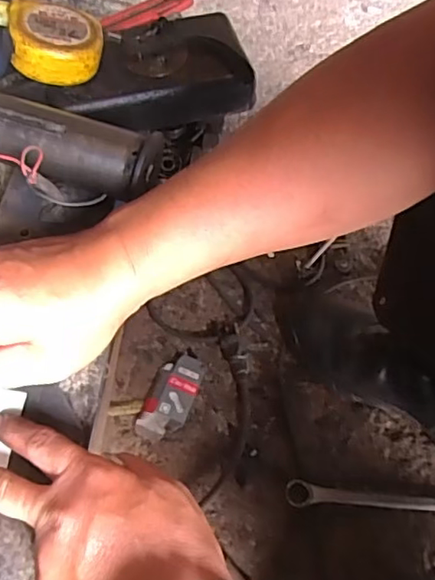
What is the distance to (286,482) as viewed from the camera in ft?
2.208

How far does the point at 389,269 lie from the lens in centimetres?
60.9

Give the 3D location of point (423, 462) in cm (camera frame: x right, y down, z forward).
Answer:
(22.7, 19.1, 69.9)

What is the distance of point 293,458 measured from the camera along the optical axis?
68.4cm

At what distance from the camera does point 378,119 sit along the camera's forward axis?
30.5cm

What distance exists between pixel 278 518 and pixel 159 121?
0.441 meters

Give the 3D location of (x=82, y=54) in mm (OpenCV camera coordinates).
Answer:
(-105, -182, 426)

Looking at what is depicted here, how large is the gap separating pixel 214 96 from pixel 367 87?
199mm

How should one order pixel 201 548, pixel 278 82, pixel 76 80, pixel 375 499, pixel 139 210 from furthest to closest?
pixel 278 82, pixel 375 499, pixel 76 80, pixel 139 210, pixel 201 548

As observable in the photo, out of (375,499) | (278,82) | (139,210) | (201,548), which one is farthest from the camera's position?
(278,82)

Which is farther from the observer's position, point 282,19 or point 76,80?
point 282,19

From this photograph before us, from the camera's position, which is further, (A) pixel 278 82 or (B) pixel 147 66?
(A) pixel 278 82

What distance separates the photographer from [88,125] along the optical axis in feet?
1.231

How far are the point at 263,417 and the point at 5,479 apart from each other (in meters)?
0.420

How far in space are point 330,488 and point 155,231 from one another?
0.454m

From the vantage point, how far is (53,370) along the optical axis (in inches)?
12.03

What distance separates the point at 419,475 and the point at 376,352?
0.148 metres

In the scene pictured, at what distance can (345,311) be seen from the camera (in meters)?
0.737

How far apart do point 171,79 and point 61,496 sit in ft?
1.083

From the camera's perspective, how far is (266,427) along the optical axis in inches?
27.29

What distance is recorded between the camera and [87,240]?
317 mm

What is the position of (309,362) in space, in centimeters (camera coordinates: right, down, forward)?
(10.5, 8.4, 70.2)

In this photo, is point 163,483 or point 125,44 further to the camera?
point 125,44
